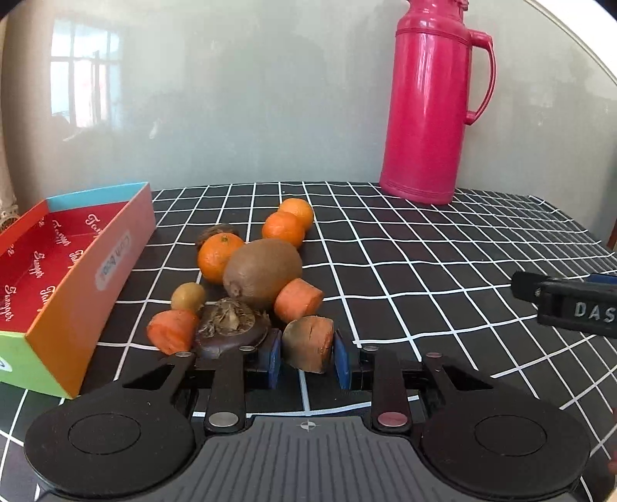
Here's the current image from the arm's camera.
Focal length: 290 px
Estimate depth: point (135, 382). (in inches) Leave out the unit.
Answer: 2.9
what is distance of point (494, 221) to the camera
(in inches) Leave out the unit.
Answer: 15.6
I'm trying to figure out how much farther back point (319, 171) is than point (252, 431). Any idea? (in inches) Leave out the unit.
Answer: 17.5
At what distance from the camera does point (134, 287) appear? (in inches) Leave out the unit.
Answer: 8.6
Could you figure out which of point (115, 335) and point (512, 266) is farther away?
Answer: point (512, 266)
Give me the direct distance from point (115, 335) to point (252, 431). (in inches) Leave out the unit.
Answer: 6.8
